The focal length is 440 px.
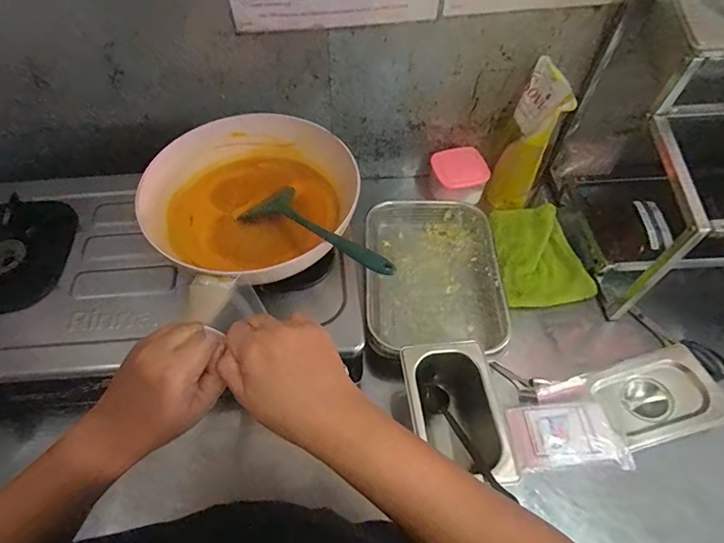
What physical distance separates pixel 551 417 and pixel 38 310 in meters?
0.730

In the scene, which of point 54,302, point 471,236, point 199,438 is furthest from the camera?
point 471,236

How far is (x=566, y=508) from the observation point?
0.590m

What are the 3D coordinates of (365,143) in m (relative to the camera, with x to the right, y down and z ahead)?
(0.004, -0.241, 0.839)

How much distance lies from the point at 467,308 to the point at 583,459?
258mm

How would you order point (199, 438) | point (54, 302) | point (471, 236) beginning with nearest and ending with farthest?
point (54, 302), point (199, 438), point (471, 236)

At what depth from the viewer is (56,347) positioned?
0.571 m

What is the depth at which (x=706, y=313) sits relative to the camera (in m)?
0.796

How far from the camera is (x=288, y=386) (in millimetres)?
312

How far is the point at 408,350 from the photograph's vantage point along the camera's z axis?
0.602 m

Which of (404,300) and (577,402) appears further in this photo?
(404,300)

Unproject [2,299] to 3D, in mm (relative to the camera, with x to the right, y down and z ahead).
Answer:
(-582, 45, 666)

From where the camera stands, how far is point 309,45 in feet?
2.216

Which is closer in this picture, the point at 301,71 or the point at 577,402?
the point at 577,402

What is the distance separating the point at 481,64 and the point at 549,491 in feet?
2.071

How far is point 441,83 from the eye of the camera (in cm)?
75.2

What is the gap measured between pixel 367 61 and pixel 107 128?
0.476 metres

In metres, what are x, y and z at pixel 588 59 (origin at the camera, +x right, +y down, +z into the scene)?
(0.358, -0.339, 0.745)

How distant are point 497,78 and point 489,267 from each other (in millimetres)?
317

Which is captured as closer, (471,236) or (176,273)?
(176,273)

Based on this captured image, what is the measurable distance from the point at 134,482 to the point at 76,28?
0.697 meters

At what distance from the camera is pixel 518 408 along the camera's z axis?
2.088 feet

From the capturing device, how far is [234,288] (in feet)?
1.691
